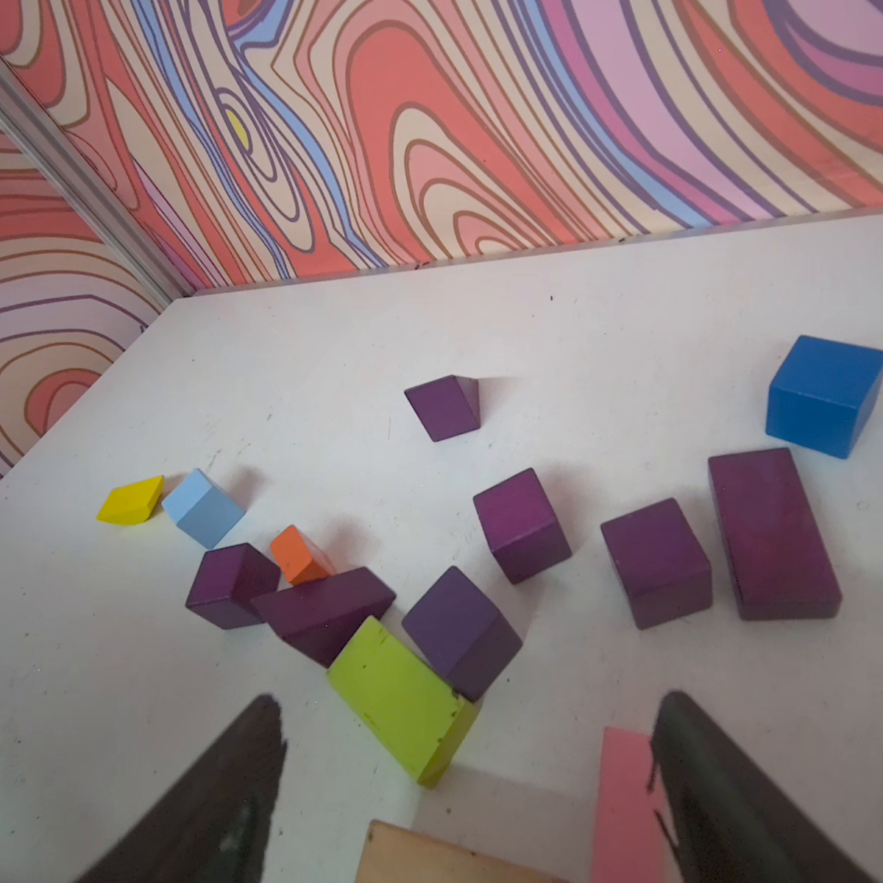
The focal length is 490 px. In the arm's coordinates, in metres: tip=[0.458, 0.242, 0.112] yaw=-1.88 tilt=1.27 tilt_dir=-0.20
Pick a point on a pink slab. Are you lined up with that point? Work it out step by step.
Pink slab: at (625, 802)
Spot straight below the gripper: (575, 827)
Error right in the picture ≈ 0.019 m
Error up in the picture ≈ 0.000 m
Picture right, in the arm's axes = (cos(yaw), sin(yaw)) = (cos(-1.88), sin(-1.88)) = (-0.304, -0.953)
Picture up, in the arm's axes = (-sin(yaw), cos(yaw)) = (0.953, -0.304)
Move = error right · picture right + error up · picture up = 0.019 · (-0.304, -0.953) + 0.000 · (0.953, -0.304) = (-0.006, -0.018) m
Target = tip + move = (0.458, 0.242) + (-0.006, -0.018) = (0.452, 0.224) m
Distance to move = √((-0.006)² + (-0.018)²) = 0.019 m
Lined up (within 0.02 m)? 0.019 < 0.02, so yes
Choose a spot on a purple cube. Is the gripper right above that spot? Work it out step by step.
Purple cube: at (461, 630)
Spot straight below the gripper: (575, 827)
Error right in the picture ≈ -0.029 m
Error up in the picture ≈ 0.053 m
Picture right, in the arm's axes = (cos(yaw), sin(yaw)) = (cos(-1.88), sin(-1.88)) = (-0.304, -0.953)
Picture up, in the arm's axes = (-sin(yaw), cos(yaw)) = (0.953, -0.304)
Move = error right · picture right + error up · picture up = -0.029 · (-0.304, -0.953) + 0.053 · (0.953, -0.304) = (0.059, 0.012) m
Target = tip + move = (0.458, 0.242) + (0.059, 0.012) = (0.517, 0.254) m
Distance to move = √(0.059² + 0.012²) = 0.060 m
Lined up (within 0.02 m)? 0.060 ≥ 0.02, so no
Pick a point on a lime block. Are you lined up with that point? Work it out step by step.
Lime block: at (402, 700)
Spot straight below the gripper: (575, 827)
Error right in the picture ≈ -0.060 m
Error up in the picture ≈ 0.039 m
Picture right, in the arm's axes = (cos(yaw), sin(yaw)) = (cos(-1.88), sin(-1.88)) = (-0.304, -0.953)
Picture up, in the arm's axes = (-sin(yaw), cos(yaw)) = (0.953, -0.304)
Move = error right · picture right + error up · picture up = -0.060 · (-0.304, -0.953) + 0.039 · (0.953, -0.304) = (0.055, 0.045) m
Target = tip + move = (0.458, 0.242) + (0.055, 0.045) = (0.513, 0.287) m
Distance to move = √(0.055² + 0.045²) = 0.071 m
Lined up (within 0.02 m)? 0.071 ≥ 0.02, so no
